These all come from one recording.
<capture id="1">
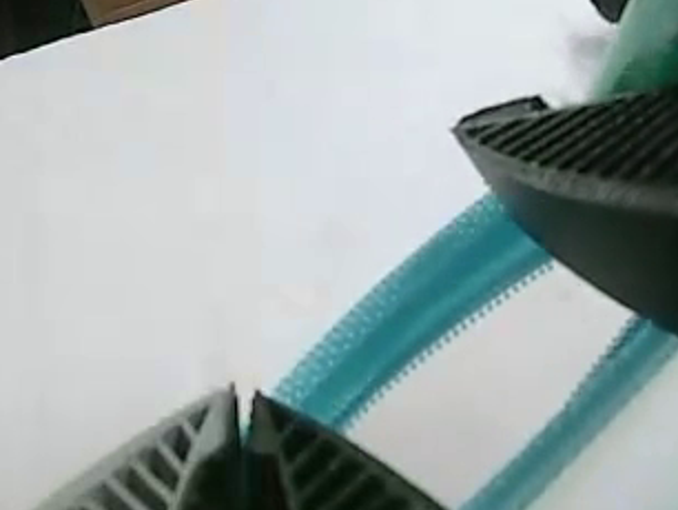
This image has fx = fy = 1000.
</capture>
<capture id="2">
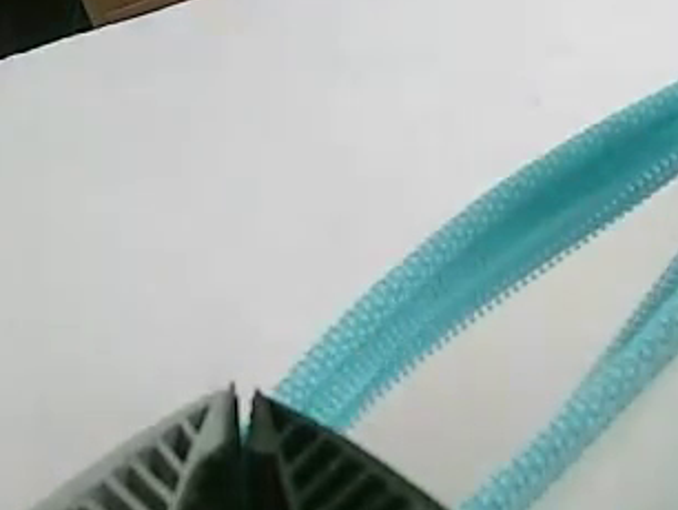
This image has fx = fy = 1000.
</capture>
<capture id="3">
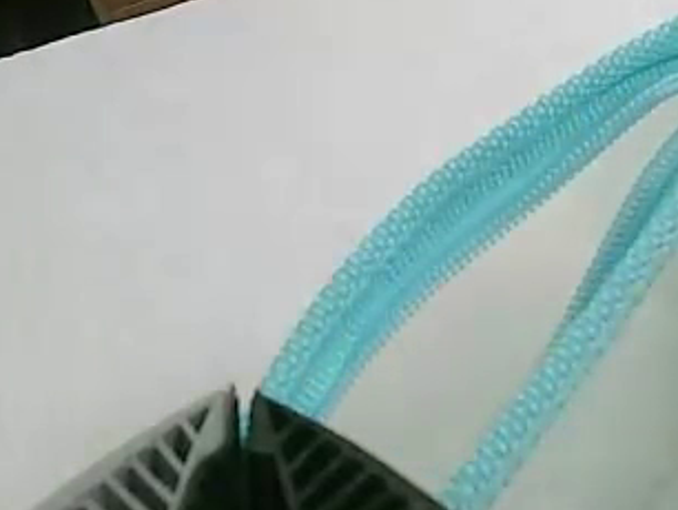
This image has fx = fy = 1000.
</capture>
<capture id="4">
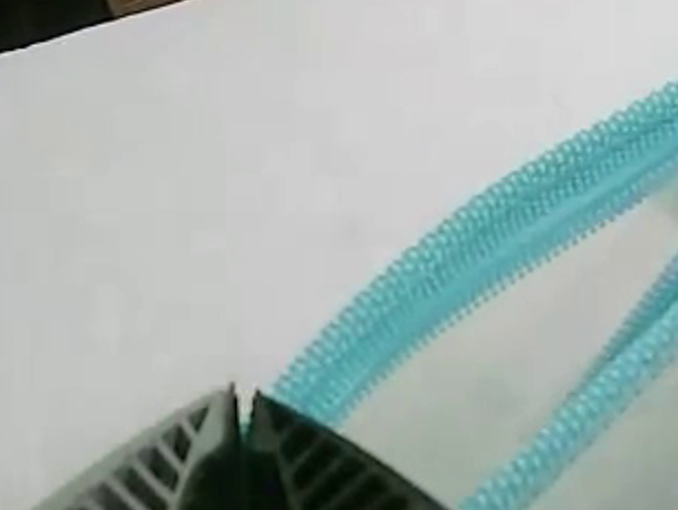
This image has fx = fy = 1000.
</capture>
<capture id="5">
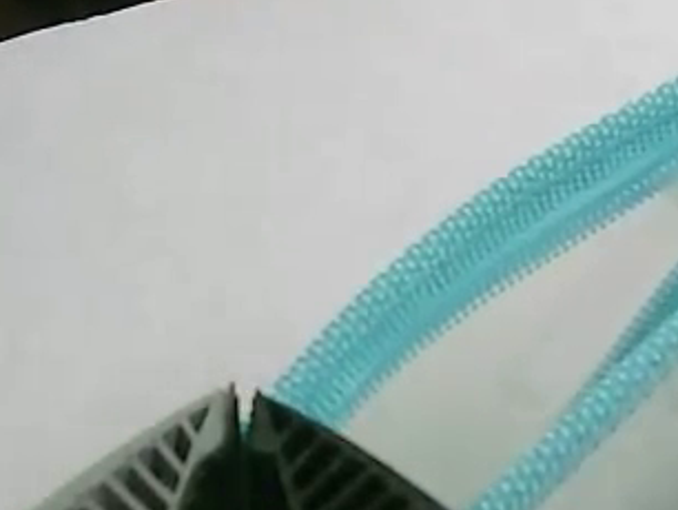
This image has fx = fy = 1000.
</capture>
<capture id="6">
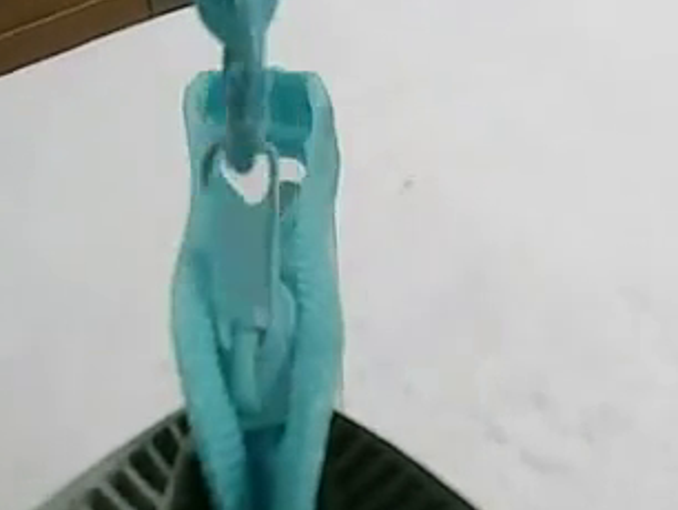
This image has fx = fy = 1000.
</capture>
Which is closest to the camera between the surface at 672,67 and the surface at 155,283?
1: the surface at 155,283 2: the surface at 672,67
1
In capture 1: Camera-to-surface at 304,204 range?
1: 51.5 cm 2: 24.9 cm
1
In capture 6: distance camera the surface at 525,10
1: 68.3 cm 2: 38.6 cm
1
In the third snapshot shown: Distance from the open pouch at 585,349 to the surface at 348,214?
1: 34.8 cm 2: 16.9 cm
1
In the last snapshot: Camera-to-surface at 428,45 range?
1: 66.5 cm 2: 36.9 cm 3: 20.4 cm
1
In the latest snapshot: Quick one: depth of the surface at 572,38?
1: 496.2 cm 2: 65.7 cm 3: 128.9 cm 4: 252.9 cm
2
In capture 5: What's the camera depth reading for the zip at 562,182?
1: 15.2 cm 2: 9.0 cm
1
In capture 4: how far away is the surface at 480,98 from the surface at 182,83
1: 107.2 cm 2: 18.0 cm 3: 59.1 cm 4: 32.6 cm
2
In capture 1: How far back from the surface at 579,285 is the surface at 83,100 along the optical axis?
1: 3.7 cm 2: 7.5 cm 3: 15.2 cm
3
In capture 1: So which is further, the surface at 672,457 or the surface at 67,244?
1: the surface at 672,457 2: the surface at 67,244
2
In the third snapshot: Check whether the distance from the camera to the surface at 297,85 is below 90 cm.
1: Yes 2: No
1
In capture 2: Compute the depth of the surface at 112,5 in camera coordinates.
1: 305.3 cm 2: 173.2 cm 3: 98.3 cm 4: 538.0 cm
2
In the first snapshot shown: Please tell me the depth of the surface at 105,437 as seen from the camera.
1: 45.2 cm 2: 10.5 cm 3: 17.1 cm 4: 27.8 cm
1
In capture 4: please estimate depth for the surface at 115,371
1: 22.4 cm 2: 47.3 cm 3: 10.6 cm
2
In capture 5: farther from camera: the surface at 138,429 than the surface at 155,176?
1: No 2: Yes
1
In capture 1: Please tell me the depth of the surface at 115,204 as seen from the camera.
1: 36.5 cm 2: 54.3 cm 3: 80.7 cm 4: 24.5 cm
2
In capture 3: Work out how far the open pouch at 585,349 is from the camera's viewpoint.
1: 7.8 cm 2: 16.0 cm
2
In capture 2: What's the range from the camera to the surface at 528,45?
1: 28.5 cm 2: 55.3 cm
2
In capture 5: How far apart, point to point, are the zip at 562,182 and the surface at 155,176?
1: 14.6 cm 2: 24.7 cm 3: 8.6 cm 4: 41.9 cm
4
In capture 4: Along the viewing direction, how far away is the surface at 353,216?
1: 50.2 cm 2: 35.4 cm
1
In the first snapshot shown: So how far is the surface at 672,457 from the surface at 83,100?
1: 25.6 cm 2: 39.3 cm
2
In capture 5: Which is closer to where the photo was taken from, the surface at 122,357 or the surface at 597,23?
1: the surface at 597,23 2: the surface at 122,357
2
